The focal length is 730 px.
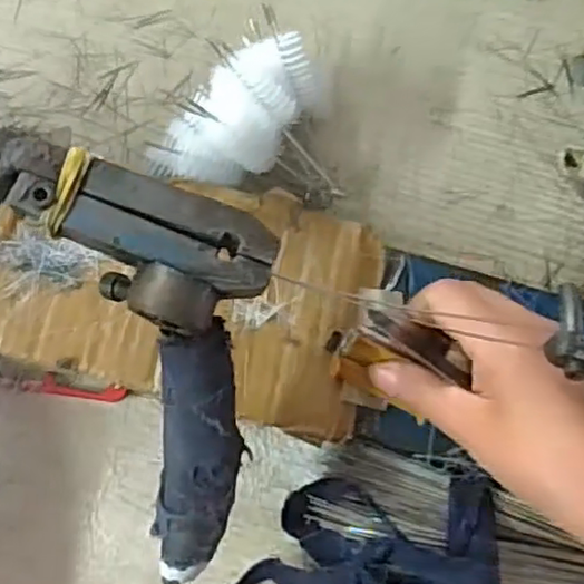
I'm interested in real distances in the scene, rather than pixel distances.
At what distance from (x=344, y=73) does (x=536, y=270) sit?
0.550 feet

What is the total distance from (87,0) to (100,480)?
305 millimetres

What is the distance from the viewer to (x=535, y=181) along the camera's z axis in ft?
1.573

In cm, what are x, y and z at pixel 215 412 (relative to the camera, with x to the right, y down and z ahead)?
(-3.2, 4.9, 30.4)

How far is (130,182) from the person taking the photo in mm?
283

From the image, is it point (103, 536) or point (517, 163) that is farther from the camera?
point (517, 163)

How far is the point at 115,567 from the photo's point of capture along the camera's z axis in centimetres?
40.0

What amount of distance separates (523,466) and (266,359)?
125 mm

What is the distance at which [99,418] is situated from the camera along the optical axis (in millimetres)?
410

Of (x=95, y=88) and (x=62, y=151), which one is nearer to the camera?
(x=62, y=151)

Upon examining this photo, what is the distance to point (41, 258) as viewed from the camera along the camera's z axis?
376 mm

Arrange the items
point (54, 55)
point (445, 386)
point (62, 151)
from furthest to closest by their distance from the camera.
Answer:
point (54, 55)
point (445, 386)
point (62, 151)

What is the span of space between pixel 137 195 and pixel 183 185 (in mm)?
116

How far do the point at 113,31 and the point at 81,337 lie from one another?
0.211 meters

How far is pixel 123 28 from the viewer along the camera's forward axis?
18.03 inches

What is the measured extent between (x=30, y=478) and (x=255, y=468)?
4.93 inches

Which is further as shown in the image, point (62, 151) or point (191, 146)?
point (191, 146)

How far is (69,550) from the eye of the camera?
399mm

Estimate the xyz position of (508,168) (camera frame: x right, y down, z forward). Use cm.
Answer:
(13.4, -7.9, 48.1)

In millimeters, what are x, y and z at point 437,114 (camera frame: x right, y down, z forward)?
(92, -115, 481)

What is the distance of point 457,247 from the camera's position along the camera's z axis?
1.522 feet

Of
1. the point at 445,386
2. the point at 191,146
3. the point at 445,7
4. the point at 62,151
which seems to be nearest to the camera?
the point at 62,151

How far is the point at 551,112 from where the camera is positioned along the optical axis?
49.2cm
